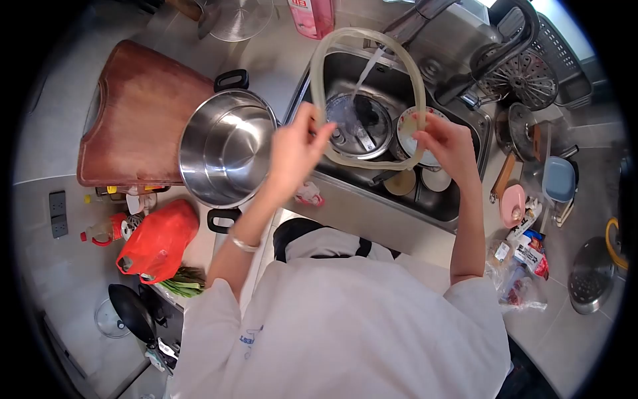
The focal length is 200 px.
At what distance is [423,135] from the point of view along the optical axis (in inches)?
10.00

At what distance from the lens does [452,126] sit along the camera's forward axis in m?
0.218

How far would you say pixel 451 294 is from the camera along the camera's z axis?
0.264 meters

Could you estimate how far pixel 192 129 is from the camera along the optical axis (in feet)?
1.147

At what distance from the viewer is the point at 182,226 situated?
0.441m

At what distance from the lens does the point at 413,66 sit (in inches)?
8.14

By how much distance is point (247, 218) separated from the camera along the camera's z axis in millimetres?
274

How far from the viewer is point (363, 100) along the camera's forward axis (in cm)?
63.1

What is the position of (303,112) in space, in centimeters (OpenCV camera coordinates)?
(-2.7, -12.1, 23.9)

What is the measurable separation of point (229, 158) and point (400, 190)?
55.2 centimetres

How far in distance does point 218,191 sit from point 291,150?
28.7cm

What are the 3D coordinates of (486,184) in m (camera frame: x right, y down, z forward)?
(0.493, -0.073, 0.473)

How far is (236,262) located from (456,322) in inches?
12.60

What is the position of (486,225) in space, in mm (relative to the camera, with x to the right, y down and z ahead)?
(514, 56, 496)

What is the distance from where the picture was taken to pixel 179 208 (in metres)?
0.487
